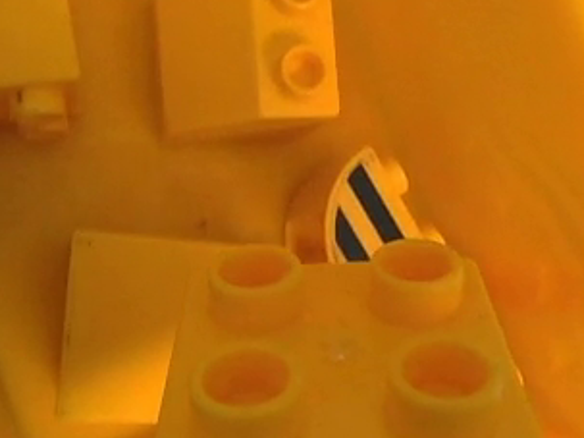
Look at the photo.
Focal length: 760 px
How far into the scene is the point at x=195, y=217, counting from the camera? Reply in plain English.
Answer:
About 16.6 centimeters.
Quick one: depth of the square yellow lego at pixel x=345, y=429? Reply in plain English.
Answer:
6.5 centimeters.
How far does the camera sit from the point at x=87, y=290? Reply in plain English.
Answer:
12.9 centimeters, roughly.
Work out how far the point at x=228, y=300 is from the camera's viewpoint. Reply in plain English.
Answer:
It's roughly 7.7 centimeters from the lens.
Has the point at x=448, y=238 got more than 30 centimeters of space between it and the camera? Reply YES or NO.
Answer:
NO
